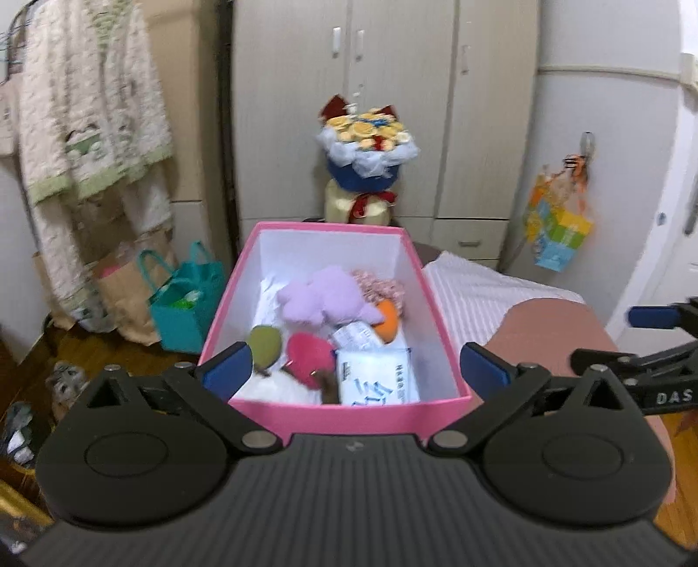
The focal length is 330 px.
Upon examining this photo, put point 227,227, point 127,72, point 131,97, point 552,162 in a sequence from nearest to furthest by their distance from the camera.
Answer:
point 127,72 → point 131,97 → point 552,162 → point 227,227

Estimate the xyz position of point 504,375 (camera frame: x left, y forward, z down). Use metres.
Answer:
(-0.050, 0.095, 0.035)

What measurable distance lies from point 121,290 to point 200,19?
956 millimetres

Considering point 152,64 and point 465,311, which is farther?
point 152,64

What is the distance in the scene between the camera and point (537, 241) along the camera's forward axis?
0.868 m

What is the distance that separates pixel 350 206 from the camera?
871 millimetres

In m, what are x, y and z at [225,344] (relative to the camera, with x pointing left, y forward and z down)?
(0.116, 0.276, 0.069)

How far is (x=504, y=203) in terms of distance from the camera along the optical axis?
3.820 feet

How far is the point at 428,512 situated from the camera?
0.126 feet

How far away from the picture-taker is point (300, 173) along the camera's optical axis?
101.4 cm

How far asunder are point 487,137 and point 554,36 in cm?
51.3

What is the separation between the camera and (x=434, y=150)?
1.027 meters

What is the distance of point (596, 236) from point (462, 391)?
807 millimetres

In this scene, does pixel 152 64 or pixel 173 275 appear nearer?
pixel 152 64

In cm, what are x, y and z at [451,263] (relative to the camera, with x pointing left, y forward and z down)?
(-19.2, 61.0, -1.1)

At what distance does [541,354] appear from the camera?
390 mm

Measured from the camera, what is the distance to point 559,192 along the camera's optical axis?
2.570 ft

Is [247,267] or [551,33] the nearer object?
[247,267]

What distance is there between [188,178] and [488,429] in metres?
1.242

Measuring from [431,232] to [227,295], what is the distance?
1.009 metres

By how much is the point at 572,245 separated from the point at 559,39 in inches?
29.55

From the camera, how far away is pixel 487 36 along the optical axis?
815 millimetres

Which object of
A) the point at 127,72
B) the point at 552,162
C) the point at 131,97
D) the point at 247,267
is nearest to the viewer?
the point at 247,267
